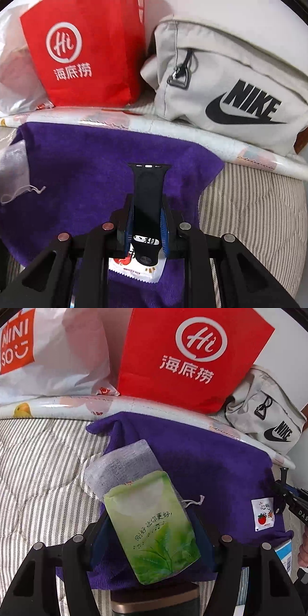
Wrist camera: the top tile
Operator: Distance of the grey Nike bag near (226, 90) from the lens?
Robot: About 16.6cm
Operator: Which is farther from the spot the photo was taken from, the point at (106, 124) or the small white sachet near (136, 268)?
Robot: The point at (106, 124)
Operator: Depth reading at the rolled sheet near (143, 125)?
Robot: About 19.9cm
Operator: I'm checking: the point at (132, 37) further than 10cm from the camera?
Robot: Yes
